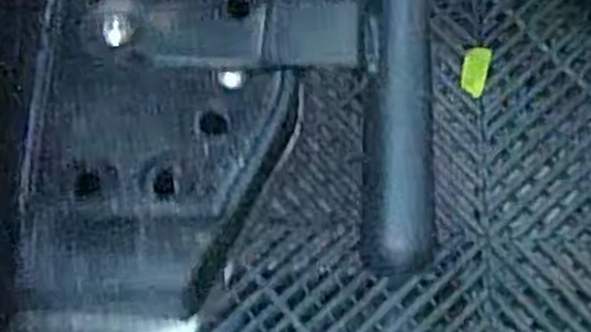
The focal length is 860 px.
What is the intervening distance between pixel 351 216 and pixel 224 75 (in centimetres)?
32.7

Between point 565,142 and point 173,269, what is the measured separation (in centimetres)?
45.9

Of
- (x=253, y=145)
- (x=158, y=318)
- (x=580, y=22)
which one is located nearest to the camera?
(x=158, y=318)

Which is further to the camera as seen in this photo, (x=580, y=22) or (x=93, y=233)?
(x=580, y=22)

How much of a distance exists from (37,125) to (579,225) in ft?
1.49

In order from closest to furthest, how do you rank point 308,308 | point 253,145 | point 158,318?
point 158,318, point 253,145, point 308,308

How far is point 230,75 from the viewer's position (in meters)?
0.32

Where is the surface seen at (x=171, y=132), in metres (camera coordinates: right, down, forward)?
(-0.044, -0.012, 0.308)

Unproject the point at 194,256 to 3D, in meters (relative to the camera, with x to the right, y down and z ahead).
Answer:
(-0.032, 0.029, 0.276)

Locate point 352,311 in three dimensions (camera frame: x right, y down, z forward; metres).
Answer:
(0.039, 0.100, 0.613)

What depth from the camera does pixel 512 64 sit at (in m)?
0.67

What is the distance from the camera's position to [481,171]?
651 mm

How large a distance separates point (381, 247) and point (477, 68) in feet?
0.52

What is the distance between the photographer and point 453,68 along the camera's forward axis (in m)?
0.67

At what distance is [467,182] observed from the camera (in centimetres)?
64.9

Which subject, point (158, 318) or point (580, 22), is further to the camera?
point (580, 22)

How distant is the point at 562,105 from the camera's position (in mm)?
668

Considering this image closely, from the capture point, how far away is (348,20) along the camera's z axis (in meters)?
0.33

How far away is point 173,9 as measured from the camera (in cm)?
32.7

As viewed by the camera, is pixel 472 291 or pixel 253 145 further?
pixel 472 291

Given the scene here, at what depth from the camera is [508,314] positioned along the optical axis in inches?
24.55

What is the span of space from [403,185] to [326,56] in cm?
33.8

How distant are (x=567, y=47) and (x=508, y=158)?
0.10m
